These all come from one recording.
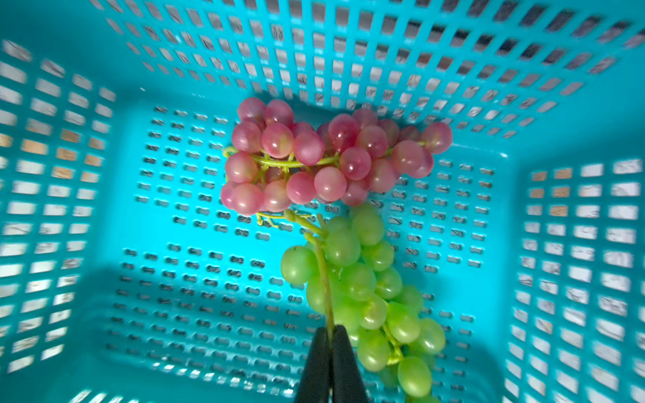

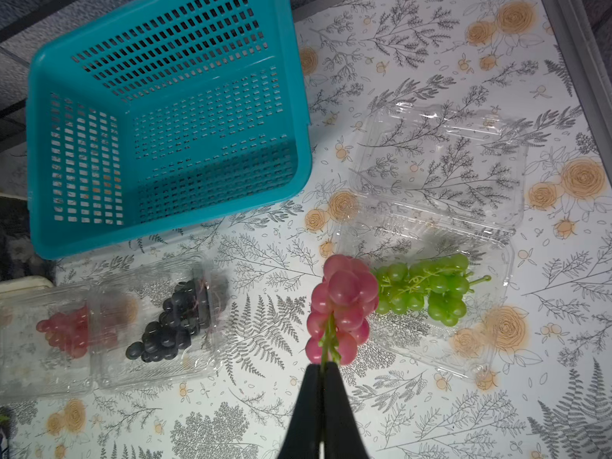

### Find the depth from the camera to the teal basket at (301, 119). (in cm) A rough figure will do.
24

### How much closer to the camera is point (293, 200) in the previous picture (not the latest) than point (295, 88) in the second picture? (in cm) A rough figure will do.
10

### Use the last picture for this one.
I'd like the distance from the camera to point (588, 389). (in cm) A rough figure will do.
25

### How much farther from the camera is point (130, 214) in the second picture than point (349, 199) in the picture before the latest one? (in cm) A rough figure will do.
26

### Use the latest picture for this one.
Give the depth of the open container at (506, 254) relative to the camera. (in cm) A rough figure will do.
28

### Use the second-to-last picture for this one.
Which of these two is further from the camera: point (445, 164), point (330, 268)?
point (445, 164)

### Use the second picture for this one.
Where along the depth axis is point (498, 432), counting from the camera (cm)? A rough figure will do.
26

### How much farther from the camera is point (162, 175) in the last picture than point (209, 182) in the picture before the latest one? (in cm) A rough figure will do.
23

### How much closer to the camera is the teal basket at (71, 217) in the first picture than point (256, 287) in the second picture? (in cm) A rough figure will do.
19

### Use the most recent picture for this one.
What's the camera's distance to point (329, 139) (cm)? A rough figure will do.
35

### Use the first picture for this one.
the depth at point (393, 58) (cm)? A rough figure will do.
12

